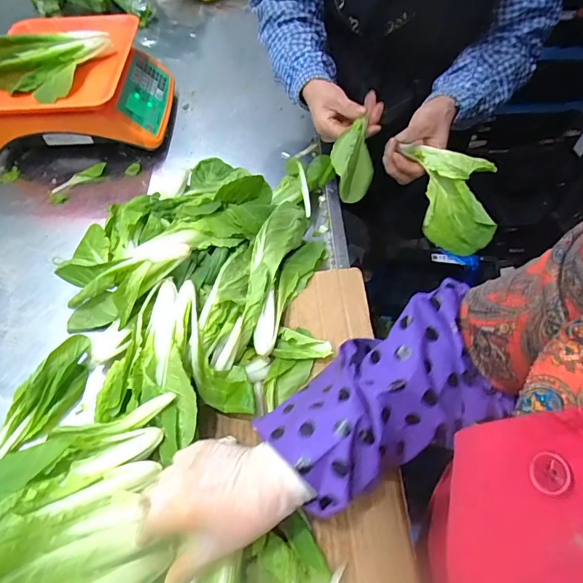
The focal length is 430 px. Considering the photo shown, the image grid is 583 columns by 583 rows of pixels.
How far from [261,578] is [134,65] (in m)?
0.77

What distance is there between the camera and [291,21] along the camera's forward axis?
2.048 feet

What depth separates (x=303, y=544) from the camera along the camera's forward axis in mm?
385

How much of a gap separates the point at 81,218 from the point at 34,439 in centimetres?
33.6

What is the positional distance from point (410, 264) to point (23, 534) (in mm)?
721

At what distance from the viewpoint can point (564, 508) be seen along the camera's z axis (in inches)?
7.96

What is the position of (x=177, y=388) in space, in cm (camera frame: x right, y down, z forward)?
(-11.3, 9.5, 42.3)

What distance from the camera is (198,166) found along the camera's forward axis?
689 millimetres

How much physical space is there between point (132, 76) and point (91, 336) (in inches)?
18.10

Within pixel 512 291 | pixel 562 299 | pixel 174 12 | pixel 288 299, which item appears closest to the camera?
pixel 562 299

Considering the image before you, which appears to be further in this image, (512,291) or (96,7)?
(96,7)

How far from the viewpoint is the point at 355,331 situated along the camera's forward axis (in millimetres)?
510

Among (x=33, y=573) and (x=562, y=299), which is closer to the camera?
(x=562, y=299)

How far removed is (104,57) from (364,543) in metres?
0.75

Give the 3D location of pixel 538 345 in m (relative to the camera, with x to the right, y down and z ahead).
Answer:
(0.161, 0.035, 0.287)

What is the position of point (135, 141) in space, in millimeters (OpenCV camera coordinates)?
(-254, -245, 683)

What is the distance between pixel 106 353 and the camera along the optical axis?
0.50m

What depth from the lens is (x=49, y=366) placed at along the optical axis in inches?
18.71

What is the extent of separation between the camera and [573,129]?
1537mm

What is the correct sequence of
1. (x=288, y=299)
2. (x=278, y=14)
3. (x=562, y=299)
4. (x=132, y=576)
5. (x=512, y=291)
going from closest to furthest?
(x=562, y=299) < (x=512, y=291) < (x=132, y=576) < (x=288, y=299) < (x=278, y=14)

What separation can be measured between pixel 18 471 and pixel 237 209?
36.4 cm

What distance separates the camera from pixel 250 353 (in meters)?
0.50

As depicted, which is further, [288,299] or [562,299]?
[288,299]
